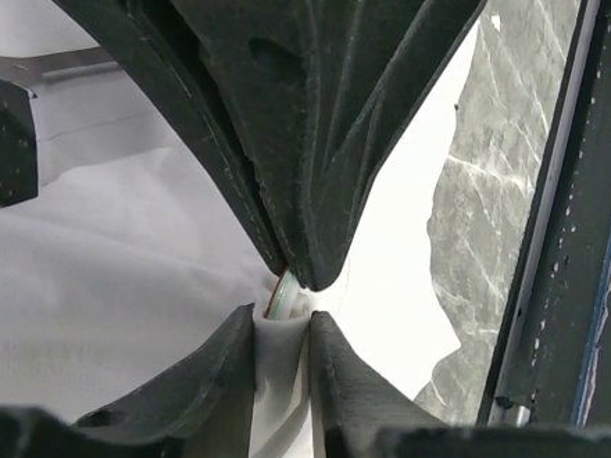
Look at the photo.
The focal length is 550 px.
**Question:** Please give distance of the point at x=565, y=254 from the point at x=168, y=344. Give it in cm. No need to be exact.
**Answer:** 28 centimetres

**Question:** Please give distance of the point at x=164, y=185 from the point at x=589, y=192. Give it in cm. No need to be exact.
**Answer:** 30 centimetres

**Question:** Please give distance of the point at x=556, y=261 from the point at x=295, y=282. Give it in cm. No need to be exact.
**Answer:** 27 centimetres

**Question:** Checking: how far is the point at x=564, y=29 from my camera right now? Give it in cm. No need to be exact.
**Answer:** 36 centimetres

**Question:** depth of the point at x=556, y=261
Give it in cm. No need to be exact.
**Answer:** 35 centimetres

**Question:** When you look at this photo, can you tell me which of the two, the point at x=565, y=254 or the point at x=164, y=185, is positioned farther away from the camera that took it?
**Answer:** The point at x=565, y=254

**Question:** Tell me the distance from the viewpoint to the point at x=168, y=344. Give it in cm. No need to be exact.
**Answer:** 17 centimetres

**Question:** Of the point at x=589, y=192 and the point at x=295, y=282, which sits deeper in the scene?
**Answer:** The point at x=589, y=192

